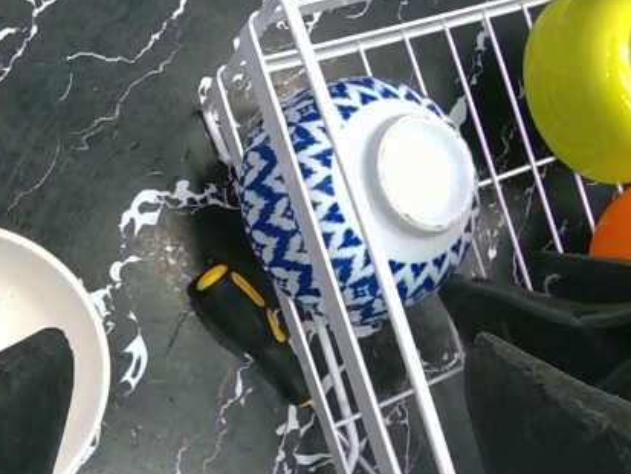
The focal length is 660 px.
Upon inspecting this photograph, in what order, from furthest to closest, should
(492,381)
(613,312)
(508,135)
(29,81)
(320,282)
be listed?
(508,135), (29,81), (320,282), (613,312), (492,381)

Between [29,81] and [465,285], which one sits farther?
[29,81]

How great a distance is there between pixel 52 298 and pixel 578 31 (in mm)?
282

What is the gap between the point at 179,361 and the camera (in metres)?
0.328

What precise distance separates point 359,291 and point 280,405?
0.110 meters

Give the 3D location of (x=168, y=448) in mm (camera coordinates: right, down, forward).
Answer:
(-73, 106, 321)

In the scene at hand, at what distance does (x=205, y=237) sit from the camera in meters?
0.340

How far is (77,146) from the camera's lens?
0.321 metres

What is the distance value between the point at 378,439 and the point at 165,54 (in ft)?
0.722

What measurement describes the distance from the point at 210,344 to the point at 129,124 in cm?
11.9

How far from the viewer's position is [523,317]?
247 mm

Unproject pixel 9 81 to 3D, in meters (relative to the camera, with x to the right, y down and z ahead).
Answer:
(-0.148, -0.075, 0.313)

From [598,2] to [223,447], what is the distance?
0.961ft

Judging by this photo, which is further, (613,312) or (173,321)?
(173,321)

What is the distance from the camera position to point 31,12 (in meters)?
0.320

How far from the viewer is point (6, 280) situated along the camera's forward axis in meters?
0.274

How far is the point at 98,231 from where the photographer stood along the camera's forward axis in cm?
32.0

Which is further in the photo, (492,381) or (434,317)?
(434,317)

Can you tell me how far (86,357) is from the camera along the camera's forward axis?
0.852 ft

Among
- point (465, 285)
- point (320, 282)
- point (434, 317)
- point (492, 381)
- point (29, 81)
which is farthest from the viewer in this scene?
point (434, 317)

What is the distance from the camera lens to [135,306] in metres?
0.323

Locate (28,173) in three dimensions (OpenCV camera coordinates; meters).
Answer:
(-0.138, -0.030, 0.311)

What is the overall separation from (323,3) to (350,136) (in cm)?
5.1
